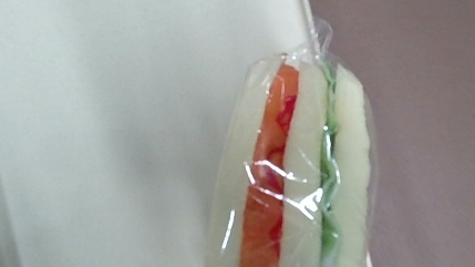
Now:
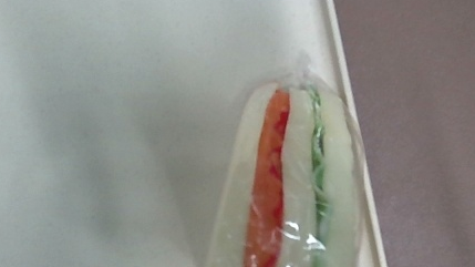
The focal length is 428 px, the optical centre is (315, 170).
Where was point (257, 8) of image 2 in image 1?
[266, 44]
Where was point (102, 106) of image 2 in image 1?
[163, 115]
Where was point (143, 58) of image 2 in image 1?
[190, 81]
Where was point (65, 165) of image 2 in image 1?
[139, 155]
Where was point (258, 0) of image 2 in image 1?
[267, 39]
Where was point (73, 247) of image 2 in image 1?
[145, 211]
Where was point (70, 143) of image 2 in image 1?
[142, 140]
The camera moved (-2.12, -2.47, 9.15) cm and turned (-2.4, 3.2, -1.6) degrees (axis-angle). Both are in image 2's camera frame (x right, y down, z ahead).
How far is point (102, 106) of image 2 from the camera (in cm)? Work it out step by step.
Match in image 1: (163, 115)
Lens distortion: small
Corrected for the turn = (163, 115) rotated by (2.4, -3.2, 1.6) degrees = (136, 91)
Disparity in x = 136 - 102 = 34 px
Pixels from centre = 136 - 315 = -179 px
Depth = (focal length · move right - pixels from centre · move ahead) / disparity = (428 · (-2.12) - (-179) · 9.15) / 34 = (-907.36 - (-1637.85)) / 34 = 730.49 / 34 = 21.5 cm
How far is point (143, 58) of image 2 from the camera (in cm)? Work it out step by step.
Match in image 1: (190, 81)
Lens distortion: small
Corrected for the turn = (190, 81) rotated by (2.4, -3.2, 1.6) degrees = (165, 56)
Disparity in x = 165 - 143 = 22 px
Pixels from centre = 165 - 315 = -150 px
Depth = (focal length · move right - pixels from centre · move ahead) / disparity = (428 · (-2.12) - (-150) · 9.15) / 22 = (-907.36 - (-1372.5)) / 22 = 465.14 / 22 = 21.1 cm
